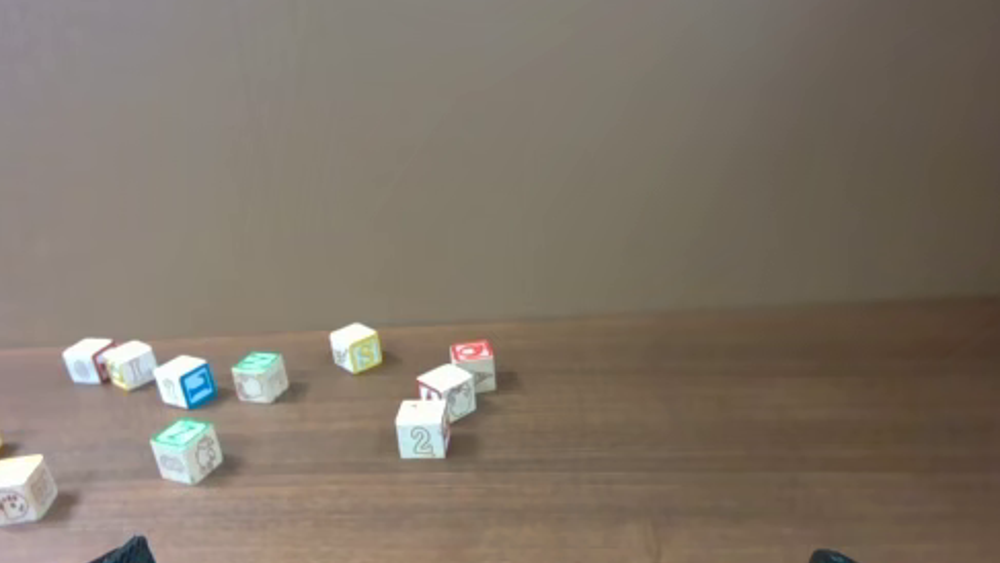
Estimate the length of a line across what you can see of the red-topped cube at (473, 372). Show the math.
Actual size ≈ 3.9 cm
Endpoints: (470, 341), (476, 392)
Apparent size = √((476 - 470)² + (392 - 341)²) = 51 px
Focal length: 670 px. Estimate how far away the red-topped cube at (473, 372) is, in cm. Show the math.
Depth = focal length · actual size / apparent size = 670 · 3.9 / 51 = 51.2 cm
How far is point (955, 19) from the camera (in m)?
0.512
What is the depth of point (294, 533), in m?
0.385
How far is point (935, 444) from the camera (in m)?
0.410
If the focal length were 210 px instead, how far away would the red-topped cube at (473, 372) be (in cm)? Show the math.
Depth = focal length · actual size / apparent size = 210 · 3.9 / 51 = 16.1 cm
